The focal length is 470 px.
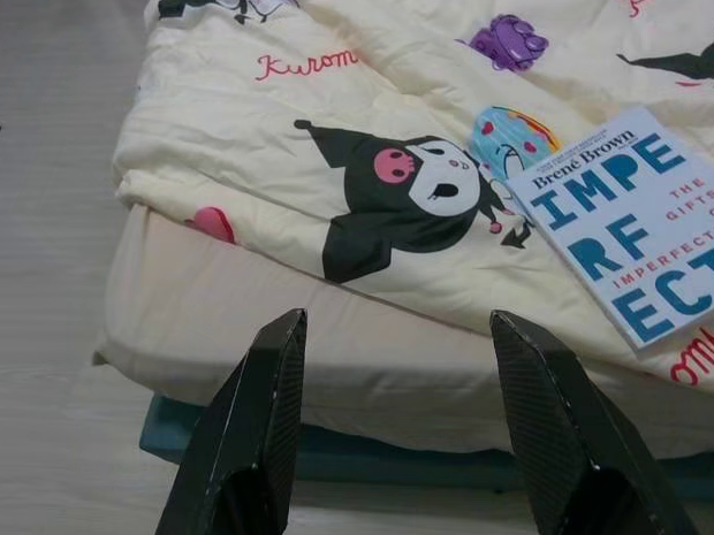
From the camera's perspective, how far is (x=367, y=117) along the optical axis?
500 millimetres

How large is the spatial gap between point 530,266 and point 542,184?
92mm

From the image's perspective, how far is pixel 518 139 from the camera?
476 millimetres

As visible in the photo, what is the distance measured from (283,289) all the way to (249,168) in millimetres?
128

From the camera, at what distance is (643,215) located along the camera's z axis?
0.395 metres

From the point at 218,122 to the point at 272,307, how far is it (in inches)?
8.35

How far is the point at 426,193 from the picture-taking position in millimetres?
432

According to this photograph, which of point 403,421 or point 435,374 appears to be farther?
point 403,421

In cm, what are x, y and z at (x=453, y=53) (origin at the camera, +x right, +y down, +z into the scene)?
(11.1, -24.7, 54.2)

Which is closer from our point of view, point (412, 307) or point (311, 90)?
point (412, 307)

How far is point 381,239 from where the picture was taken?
1.398ft

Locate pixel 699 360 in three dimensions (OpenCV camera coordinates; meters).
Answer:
(0.259, 0.071, 0.355)

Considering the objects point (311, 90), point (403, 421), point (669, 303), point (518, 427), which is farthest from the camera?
point (311, 90)

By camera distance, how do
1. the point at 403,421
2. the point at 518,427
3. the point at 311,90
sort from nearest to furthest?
the point at 518,427
the point at 403,421
the point at 311,90

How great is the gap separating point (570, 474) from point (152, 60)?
0.707m

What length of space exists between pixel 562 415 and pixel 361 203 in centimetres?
37.7

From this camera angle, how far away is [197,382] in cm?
44.7

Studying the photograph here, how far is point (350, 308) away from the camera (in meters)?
0.436

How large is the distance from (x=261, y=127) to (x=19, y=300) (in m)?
0.750

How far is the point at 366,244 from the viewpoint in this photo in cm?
42.8

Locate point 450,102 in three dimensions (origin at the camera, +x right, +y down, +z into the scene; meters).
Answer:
(0.101, -0.176, 0.505)

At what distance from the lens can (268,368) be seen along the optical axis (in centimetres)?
8.4

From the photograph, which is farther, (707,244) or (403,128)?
(403,128)
